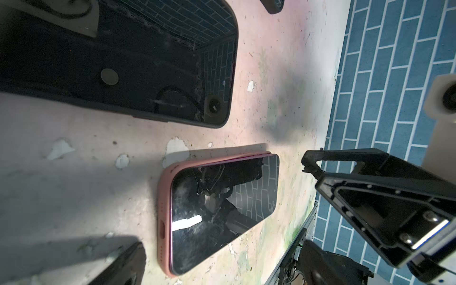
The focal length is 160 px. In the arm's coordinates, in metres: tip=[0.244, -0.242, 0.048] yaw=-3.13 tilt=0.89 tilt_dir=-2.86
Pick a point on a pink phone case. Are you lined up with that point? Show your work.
Pink phone case: at (164, 209)
Spot straight below the gripper: (190, 228)
Error right in the picture ~ -0.016 m
Error up in the picture ~ 0.019 m
Picture right, in the arm's axes = (cos(yaw), sin(yaw)) = (cos(-3.13), sin(-3.13)) = (-1.000, -0.012)
Picture up, in the arm's axes = (-sin(yaw), cos(yaw)) = (0.012, -1.000)
Move = error right * picture right + error up * picture up = -0.016 * (-1.000, -0.012) + 0.019 * (0.012, -1.000) = (0.016, -0.019) m
New position = tip + move = (0.244, -0.242) + (0.016, -0.019) = (0.260, -0.261) m
Length of the move = sqrt(0.016**2 + (-0.019)**2) = 0.025 m
Lined up (within 0.02 m)? 0.025 >= 0.02, so no
